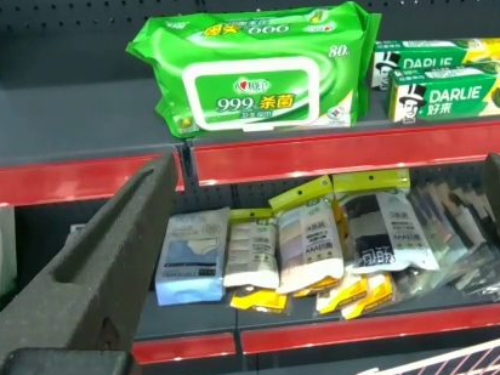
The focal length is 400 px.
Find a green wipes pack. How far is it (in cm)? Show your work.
Position in the image: (259, 70)
Opposite edges: (252, 12), (260, 131)
Apparent size = sqrt((260 - 252)**2 + (131 - 12)**2) = 119 px
True size ~ 11.2 cm
Depth = focal length * true size / apparent size = 400 * 11.2 / 119 = 37.6 cm
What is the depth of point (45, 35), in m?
0.571
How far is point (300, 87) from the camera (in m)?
0.366
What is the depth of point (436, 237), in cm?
94.6
